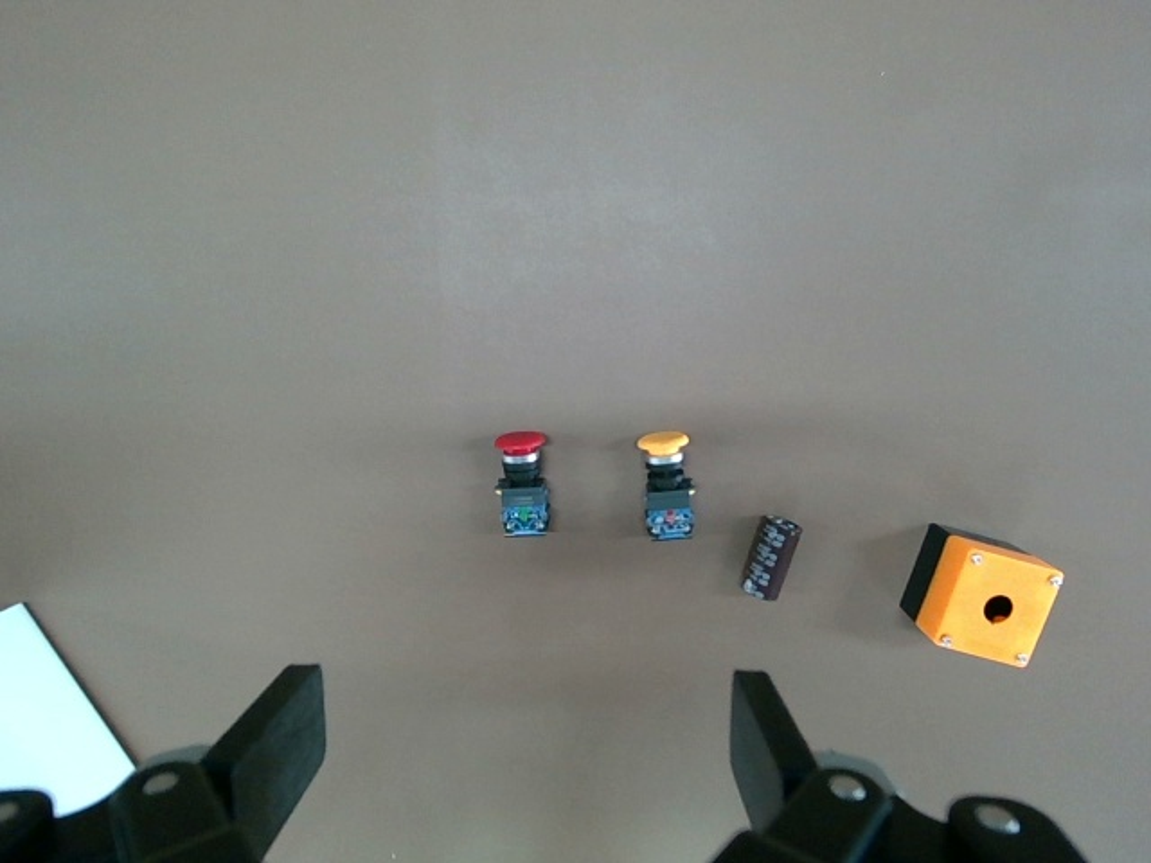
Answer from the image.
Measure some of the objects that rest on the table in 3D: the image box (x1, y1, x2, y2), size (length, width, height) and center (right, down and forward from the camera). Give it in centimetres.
orange box: [901, 523, 1063, 667], [8.3, 7.9, 6.3], [30.4, 11.8, 52.6] cm
yellow push button: [637, 432, 689, 458], [3.4, 1.5, 3.1], [6.6, 0.8, 53.3] cm
red push button: [495, 432, 547, 457], [3.7, 1.4, 3.1], [-4.1, 0.9, 53.8] cm
black cylindrical capacitor: [743, 516, 802, 601], [6.4, 2.7, 3.1], [15.2, 9.7, 54.5] cm

